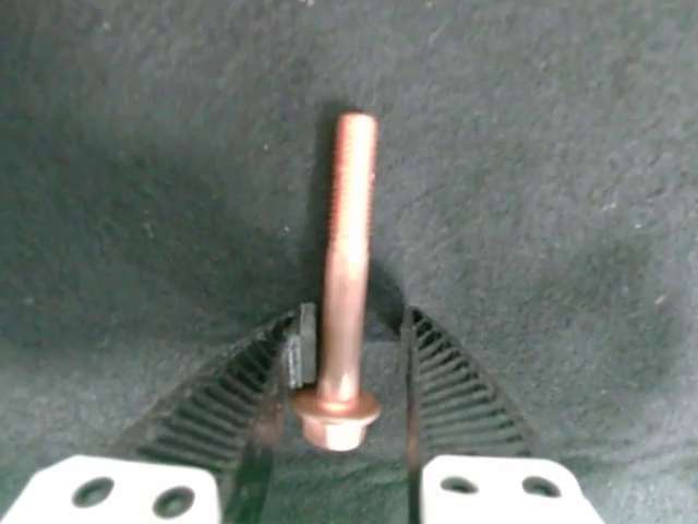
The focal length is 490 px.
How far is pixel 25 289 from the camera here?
11.8cm

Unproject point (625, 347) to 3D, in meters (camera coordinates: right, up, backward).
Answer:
(0.079, -0.026, -0.138)

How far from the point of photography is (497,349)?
0.134m

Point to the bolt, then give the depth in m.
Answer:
(347, 251), 0.116 m

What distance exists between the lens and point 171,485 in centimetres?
7.4

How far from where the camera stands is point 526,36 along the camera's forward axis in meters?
0.113

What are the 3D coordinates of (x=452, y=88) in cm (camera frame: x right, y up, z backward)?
(2.6, 3.8, -11.5)

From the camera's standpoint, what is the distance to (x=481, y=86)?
115 mm

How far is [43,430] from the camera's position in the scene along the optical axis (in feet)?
0.412

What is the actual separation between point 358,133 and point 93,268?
0.070 m

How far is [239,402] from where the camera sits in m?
0.094

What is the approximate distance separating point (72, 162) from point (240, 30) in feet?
0.156

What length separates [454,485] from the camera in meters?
0.076

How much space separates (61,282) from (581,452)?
0.489 ft

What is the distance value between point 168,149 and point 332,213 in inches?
1.57
